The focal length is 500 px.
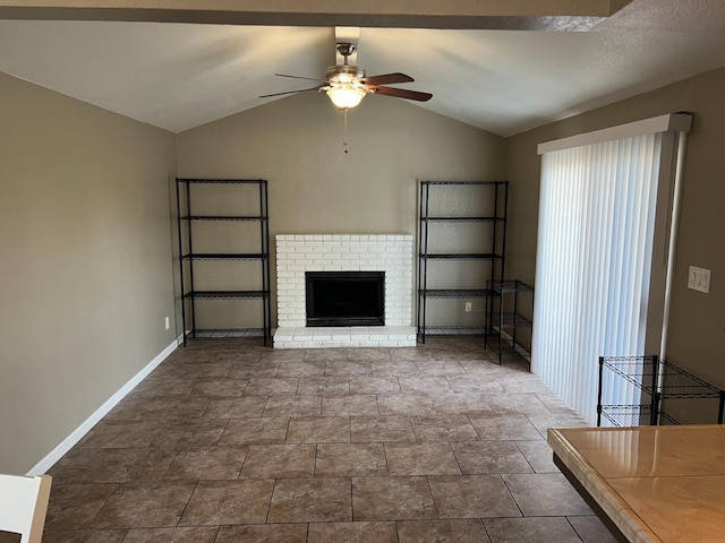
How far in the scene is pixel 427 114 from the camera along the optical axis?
18.5 ft

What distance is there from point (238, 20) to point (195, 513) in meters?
2.36

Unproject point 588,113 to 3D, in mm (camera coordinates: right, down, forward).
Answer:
(1683, -1177, 3693)

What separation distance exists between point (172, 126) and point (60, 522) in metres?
3.87

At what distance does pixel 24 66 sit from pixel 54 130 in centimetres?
51

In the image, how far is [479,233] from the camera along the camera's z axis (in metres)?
5.88

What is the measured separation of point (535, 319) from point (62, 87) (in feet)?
13.6

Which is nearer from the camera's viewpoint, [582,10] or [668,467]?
[668,467]

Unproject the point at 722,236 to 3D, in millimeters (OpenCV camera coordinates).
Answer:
(1689, -162, 2328)

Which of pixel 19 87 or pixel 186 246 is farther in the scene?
pixel 186 246

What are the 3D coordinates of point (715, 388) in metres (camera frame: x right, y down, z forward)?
(1.68, 0.56, 2.36)

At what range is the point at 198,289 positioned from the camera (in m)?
5.79

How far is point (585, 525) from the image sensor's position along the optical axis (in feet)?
8.20

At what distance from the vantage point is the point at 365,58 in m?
4.25

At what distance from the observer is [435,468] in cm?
302

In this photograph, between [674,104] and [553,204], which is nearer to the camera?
[674,104]

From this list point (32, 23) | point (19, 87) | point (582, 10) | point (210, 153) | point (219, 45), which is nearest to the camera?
point (582, 10)

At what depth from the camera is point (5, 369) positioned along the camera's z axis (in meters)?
2.64

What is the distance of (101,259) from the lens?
12.2ft

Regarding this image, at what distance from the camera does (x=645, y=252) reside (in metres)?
2.93

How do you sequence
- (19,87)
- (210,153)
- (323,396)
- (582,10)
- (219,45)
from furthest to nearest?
(210,153) → (323,396) → (219,45) → (19,87) → (582,10)

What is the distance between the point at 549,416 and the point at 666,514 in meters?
2.72

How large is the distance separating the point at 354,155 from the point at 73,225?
3.14 meters
